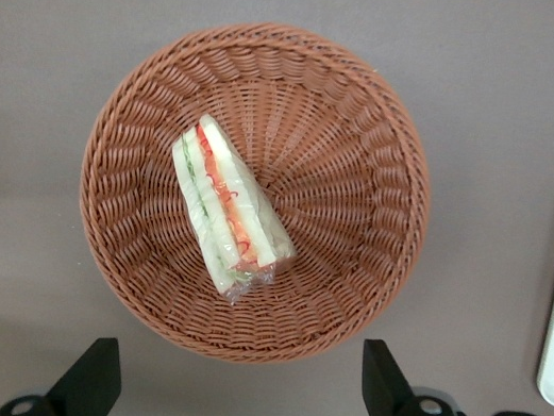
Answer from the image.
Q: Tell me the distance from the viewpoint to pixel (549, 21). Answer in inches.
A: 14.3 inches.
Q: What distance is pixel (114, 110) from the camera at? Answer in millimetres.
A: 323 millimetres.
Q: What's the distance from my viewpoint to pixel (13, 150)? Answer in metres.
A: 0.388 metres.
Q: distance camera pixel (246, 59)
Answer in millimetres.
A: 331 millimetres.
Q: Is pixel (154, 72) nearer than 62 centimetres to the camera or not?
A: Yes.
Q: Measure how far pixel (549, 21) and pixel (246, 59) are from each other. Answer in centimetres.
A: 26.9 centimetres.
